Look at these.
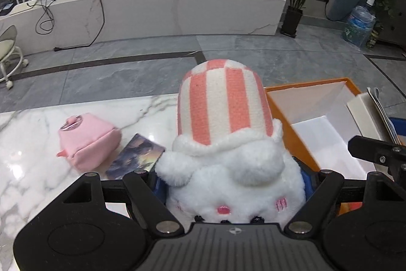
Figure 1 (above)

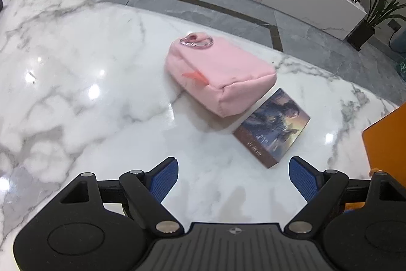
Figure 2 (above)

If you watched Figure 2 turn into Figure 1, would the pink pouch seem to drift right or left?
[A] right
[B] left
B
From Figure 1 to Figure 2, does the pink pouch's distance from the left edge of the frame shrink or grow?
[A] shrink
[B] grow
B
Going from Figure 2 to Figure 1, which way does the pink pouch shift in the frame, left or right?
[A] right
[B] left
B
